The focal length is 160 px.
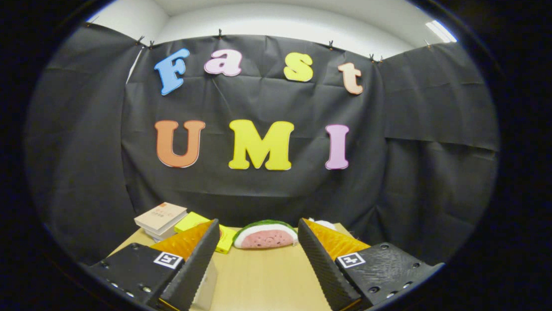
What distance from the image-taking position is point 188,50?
749 mm

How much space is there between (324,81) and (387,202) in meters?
1.06

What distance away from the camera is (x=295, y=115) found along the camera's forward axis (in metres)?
0.91

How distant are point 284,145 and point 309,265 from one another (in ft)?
2.34

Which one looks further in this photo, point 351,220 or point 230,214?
point 351,220

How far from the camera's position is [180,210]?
2.176 ft

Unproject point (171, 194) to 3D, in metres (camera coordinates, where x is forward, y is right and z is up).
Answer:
(0.790, -0.625, -0.275)

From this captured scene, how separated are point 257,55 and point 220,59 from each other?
9.66 inches

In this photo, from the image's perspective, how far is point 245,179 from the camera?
86.5cm

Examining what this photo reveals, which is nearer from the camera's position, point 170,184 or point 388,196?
point 170,184

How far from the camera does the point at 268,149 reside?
2.908 ft

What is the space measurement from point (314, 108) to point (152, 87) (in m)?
1.09

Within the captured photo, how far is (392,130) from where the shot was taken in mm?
911

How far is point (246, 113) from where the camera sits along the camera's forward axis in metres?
0.86

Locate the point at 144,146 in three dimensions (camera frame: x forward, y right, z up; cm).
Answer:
(74.9, -81.7, 6.3)

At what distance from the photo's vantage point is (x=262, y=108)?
2.877ft

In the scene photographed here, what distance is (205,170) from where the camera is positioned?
831 mm

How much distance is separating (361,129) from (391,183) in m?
0.49

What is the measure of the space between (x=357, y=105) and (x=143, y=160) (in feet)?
4.83

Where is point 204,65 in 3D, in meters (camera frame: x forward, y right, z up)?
(0.796, -0.449, 0.661)

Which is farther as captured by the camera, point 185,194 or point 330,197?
point 330,197
